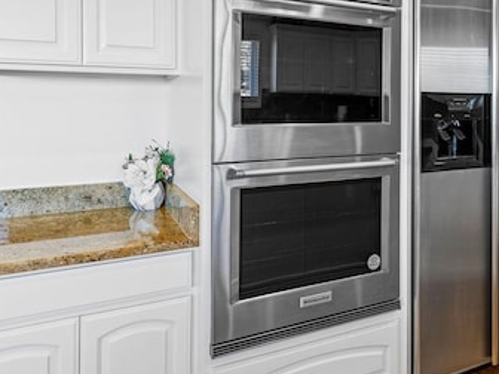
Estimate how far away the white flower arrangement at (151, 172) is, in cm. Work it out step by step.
Endpoints: (152, 140), (152, 211)
Actual size ≈ 32.4 cm
Apparent size = 211 - 140 = 71 px
Focal length ≈ 460 px
Depth = focal length × actual size / apparent size = 460 × 32.4 / 71 = 209.9 cm
